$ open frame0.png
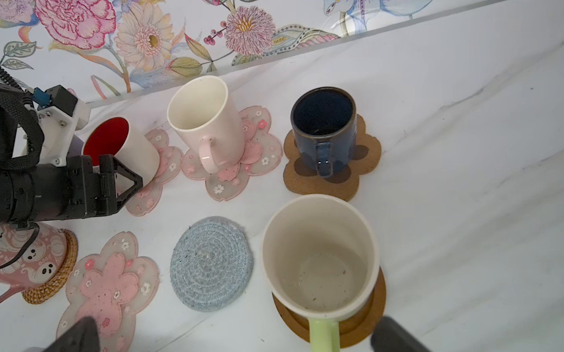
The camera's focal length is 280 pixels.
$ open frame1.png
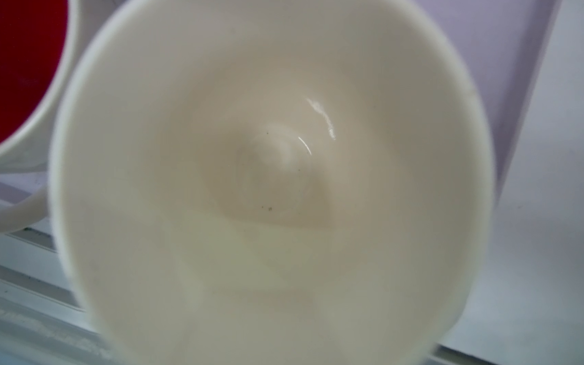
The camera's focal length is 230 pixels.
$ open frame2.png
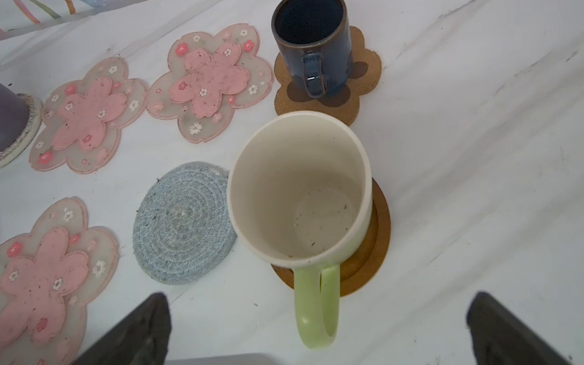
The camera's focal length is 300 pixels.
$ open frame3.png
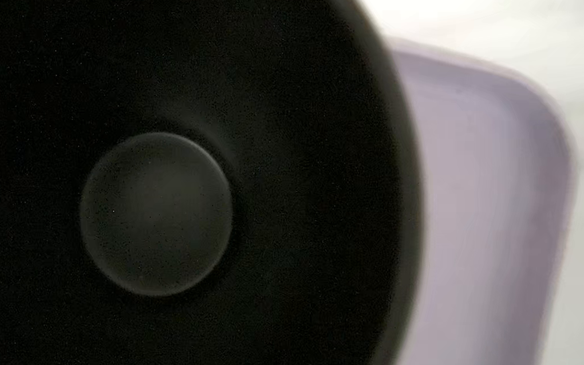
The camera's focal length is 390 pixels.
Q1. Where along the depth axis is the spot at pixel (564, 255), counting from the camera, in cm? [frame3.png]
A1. About 18.5 cm.

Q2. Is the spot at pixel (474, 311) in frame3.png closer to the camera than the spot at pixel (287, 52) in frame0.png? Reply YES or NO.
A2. YES.

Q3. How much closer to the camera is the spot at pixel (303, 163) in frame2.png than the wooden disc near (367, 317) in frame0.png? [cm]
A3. 4.7 cm.

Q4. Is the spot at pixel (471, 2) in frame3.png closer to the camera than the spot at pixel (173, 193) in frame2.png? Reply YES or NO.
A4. YES.

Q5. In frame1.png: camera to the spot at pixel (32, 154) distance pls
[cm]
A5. About 6.2 cm.

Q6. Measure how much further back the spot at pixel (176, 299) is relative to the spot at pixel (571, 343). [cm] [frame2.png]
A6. About 8.5 cm.

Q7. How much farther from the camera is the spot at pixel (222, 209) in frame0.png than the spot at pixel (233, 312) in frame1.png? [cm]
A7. 29.3 cm.

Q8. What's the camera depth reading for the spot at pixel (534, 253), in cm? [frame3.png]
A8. About 17.6 cm.

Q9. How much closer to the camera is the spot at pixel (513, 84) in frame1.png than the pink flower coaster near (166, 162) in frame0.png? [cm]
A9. 27.8 cm.

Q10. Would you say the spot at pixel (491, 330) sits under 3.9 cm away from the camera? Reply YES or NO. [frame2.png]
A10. NO.

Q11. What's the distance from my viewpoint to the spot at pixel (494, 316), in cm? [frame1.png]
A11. About 16.2 cm.

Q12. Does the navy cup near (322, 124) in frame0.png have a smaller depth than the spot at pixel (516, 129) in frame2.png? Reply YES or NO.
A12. NO.

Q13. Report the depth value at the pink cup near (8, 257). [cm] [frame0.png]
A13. About 29.4 cm.

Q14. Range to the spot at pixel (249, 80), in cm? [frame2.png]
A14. About 33.9 cm.

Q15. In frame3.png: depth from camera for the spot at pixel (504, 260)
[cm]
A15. About 17.5 cm.

